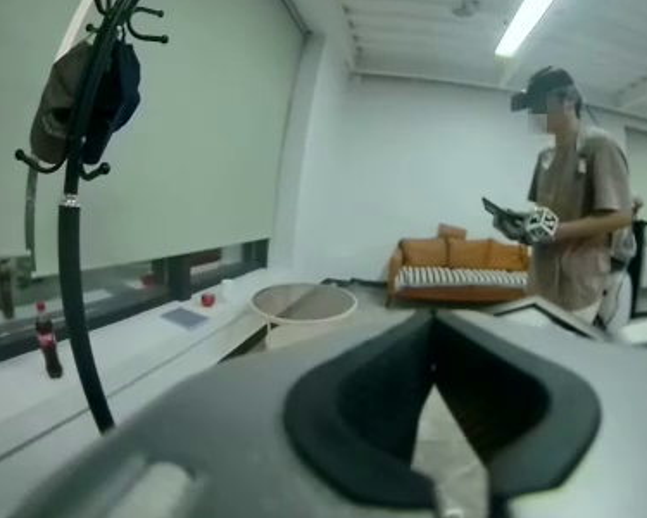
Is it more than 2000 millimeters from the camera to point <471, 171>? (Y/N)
Y
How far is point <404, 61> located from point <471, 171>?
roughly 168 centimeters
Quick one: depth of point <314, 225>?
roughly 273 centimeters
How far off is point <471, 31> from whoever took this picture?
roughly 164 centimeters
